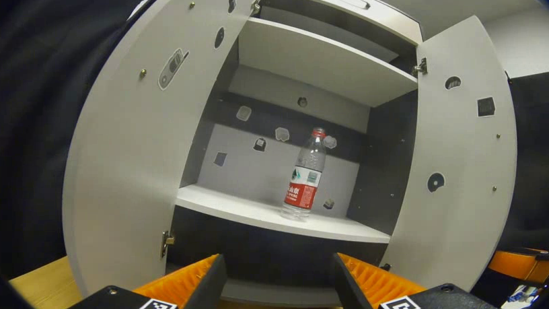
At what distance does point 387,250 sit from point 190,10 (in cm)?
61.4

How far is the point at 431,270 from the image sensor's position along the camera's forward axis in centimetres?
26.4

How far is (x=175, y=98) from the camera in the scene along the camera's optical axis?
0.235m

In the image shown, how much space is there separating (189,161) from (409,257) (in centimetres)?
54.6

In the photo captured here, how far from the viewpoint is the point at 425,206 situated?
35.5 centimetres

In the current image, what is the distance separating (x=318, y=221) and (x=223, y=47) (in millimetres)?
503

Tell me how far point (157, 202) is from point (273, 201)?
43.9cm

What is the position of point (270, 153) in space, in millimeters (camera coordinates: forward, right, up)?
(667, -14, 5)

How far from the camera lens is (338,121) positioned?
70.1 cm

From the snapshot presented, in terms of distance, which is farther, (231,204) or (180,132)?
(231,204)

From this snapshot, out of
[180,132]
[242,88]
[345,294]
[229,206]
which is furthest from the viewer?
[242,88]

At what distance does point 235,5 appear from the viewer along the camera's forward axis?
285mm

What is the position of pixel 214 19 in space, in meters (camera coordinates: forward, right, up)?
(0.241, -0.086, 0.217)

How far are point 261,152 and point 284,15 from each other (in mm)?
513

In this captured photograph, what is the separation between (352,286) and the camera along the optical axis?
3.66 inches

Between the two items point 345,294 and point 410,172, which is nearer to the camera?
point 345,294

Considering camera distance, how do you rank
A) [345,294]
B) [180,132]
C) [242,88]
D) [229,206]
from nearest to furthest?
[345,294], [180,132], [229,206], [242,88]

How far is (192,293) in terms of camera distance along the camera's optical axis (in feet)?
0.281

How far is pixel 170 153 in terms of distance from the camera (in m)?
0.275

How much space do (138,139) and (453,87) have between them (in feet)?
1.869

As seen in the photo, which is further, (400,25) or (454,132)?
(400,25)

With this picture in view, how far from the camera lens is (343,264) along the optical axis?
12.4 centimetres

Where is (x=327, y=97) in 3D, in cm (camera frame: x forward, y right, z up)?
(69.7, 18.0, 22.0)
